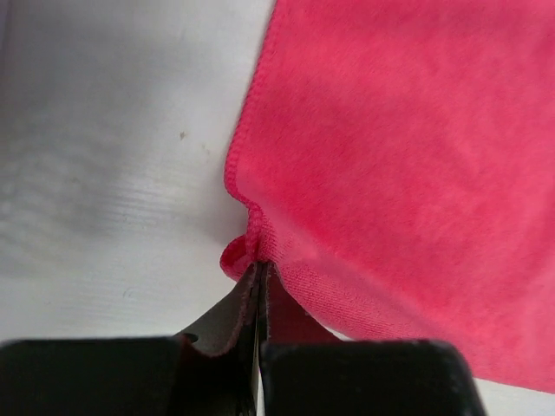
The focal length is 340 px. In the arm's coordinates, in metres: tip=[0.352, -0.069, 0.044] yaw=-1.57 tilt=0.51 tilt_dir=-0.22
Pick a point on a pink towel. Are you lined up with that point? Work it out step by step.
Pink towel: pixel (390, 168)
Going straight down, the gripper lands at: (262, 254)
Gap right in the image ≈ 0.069 m
Gap up in the image ≈ 0.034 m
Image right, in the arm's axes = (cos(yaw), sin(yaw)) = (cos(-1.57), sin(-1.57)) = (0.001, -1.000)
Image up, in the arm's axes = (-sin(yaw), cos(yaw)) = (1.000, 0.001)
Move = gap right * image right + gap up * image up = 0.069 * (0.001, -1.000) + 0.034 * (1.000, 0.001) = (0.034, -0.069) m
New position = tip + move = (0.352, -0.069) + (0.034, -0.069) = (0.386, -0.138) m
Length of the move = sqrt(0.034^2 + (-0.069)^2) = 0.077 m
Lined up (within 0.02 m)? 0.077 >= 0.02, so no
